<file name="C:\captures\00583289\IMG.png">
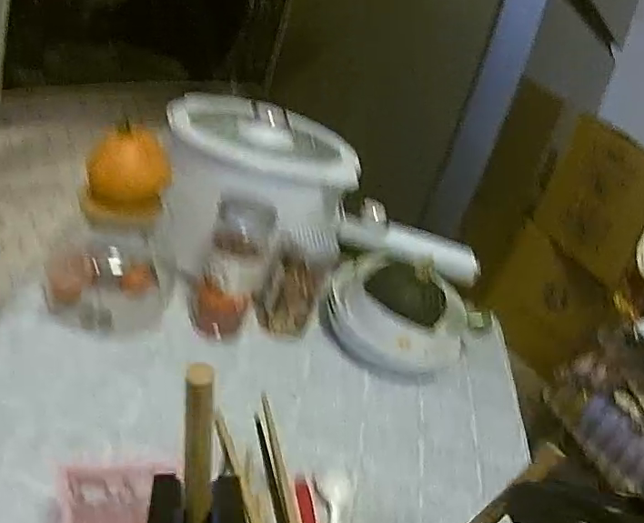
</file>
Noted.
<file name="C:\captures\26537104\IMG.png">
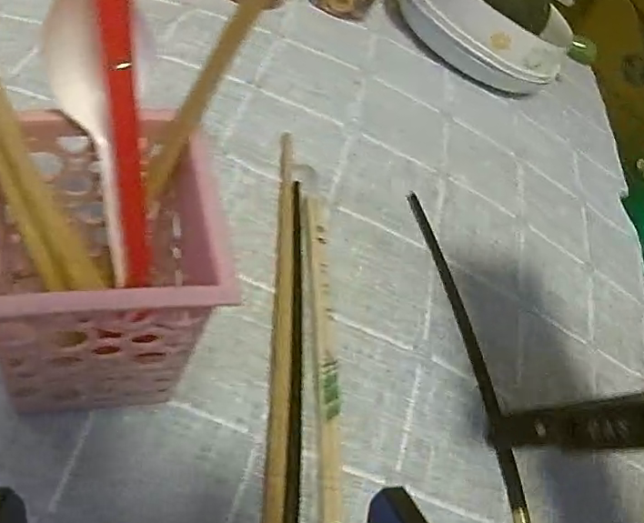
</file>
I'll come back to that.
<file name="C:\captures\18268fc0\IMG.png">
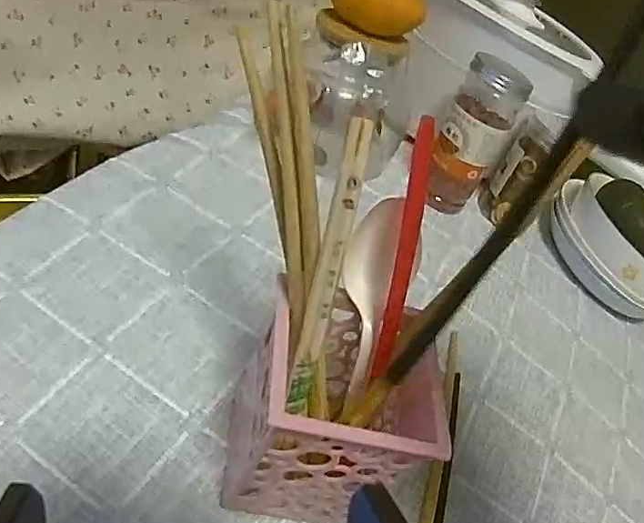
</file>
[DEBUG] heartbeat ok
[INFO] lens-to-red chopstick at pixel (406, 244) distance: 224 millimetres.
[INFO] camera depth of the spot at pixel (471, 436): 349 millimetres.
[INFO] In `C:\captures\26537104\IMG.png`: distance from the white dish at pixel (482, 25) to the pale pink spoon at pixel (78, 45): 369 millimetres.
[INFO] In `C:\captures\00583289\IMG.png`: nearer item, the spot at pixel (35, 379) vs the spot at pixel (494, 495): The spot at pixel (35, 379).
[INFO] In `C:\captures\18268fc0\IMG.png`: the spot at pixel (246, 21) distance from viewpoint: 642 millimetres.
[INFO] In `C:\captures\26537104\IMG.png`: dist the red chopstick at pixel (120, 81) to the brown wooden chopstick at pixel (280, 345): 146 millimetres.
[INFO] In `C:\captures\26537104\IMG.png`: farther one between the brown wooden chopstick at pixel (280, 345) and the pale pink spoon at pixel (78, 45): The brown wooden chopstick.
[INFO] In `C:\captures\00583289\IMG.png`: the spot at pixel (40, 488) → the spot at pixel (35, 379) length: 120 millimetres.
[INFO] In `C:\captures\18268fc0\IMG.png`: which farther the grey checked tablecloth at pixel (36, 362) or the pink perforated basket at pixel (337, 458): The grey checked tablecloth.
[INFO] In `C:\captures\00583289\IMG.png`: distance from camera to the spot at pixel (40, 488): 349 millimetres.
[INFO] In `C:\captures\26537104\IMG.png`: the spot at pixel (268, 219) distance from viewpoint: 299 millimetres.
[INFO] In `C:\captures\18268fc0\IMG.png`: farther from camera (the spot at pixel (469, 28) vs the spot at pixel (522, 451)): The spot at pixel (469, 28).
